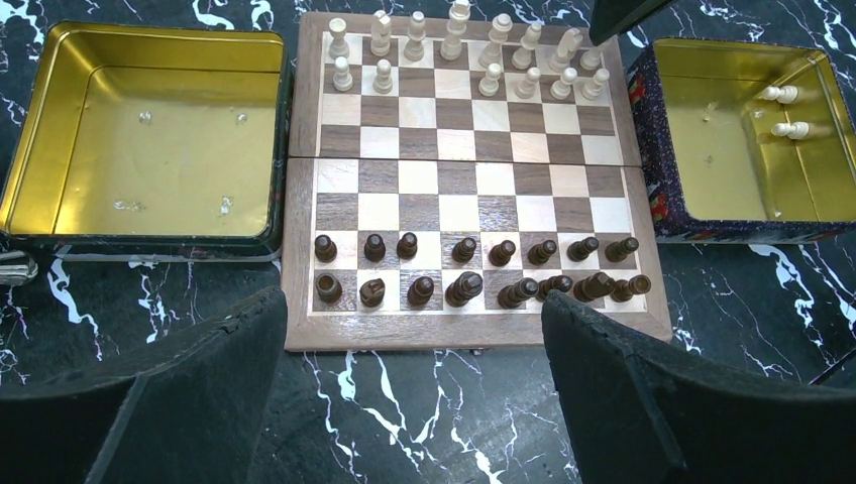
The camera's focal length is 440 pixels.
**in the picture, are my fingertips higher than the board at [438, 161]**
No.

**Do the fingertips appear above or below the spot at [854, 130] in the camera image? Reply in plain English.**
The fingertips appear below the spot at [854, 130] in the camera image.

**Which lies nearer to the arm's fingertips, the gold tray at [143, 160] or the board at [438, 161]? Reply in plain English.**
The board sits closer.

